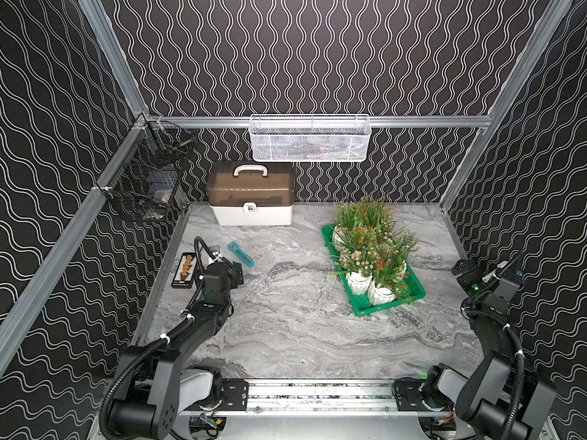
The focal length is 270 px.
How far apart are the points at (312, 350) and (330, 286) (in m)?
0.228
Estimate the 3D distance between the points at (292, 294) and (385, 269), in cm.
32.4
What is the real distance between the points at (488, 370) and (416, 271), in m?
0.606
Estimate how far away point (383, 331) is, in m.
0.875
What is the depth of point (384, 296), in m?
0.864
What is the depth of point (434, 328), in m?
0.880
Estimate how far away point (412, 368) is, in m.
0.806
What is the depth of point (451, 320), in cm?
89.5
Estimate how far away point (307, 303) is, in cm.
93.1
